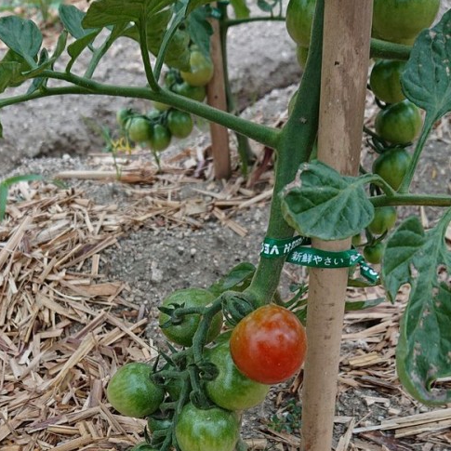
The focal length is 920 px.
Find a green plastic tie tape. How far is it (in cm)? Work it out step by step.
Pixel: (317, 256)
Endpoints: (263, 243), (378, 274)
Apparent size = sqrt((378 - 263)**2 + (274 - 243)**2) = 119 px
True size ~ 5.1 cm
Depth = focal length * true size / apparent size = 920 * 5.1 / 119 = 39.4 cm
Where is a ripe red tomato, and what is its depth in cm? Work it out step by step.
Pixel: (269, 344)
Endpoints: (253, 379), (285, 309)
Apparent size = sqrt((285 - 253)**2 + (379 - 309)**2) = 77 px
True size ~ 3.1 cm
Depth = focal length * true size / apparent size = 920 * 3.1 / 77 = 37.0 cm
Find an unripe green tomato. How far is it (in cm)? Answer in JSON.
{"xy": [404, 3], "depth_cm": 37.7}
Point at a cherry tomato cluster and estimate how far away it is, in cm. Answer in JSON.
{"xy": [192, 399], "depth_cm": 39.6}
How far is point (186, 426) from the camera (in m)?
0.390
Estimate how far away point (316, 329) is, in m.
0.425
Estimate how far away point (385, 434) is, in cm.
52.7
